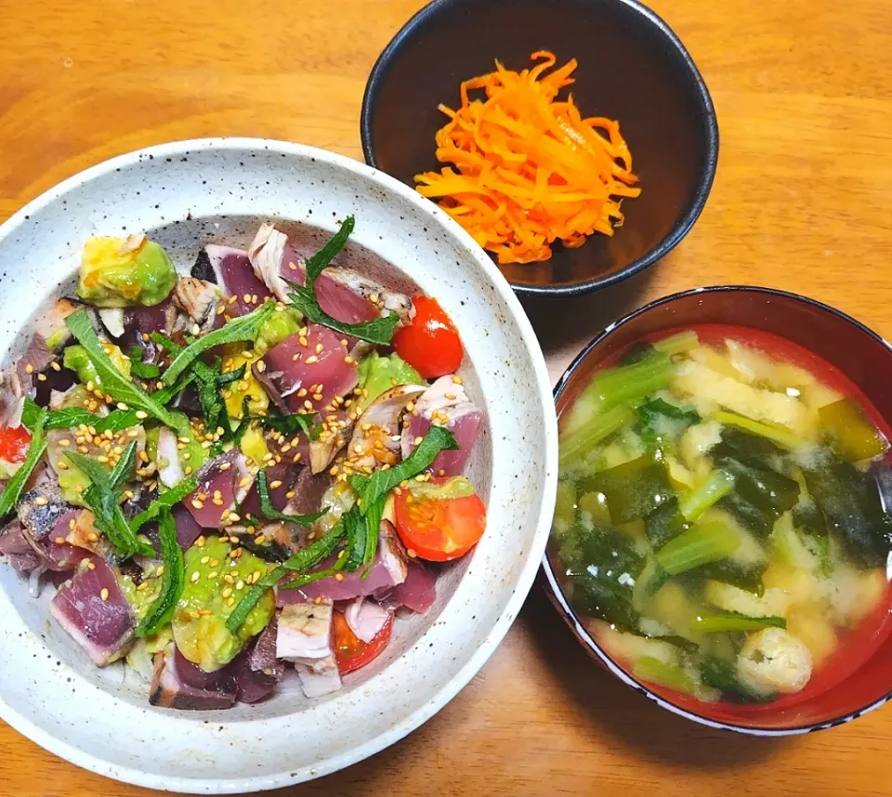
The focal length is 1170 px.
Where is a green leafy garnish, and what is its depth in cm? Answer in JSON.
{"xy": [312, 303], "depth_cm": 37.3}
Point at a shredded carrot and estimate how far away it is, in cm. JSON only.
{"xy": [529, 164], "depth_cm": 43.5}
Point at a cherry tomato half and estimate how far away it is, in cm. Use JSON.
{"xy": [439, 524], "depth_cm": 36.8}
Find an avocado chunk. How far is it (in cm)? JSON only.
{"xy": [217, 604], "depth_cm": 36.7}
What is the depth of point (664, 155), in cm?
43.3
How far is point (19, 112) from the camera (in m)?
0.453
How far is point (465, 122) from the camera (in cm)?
44.2
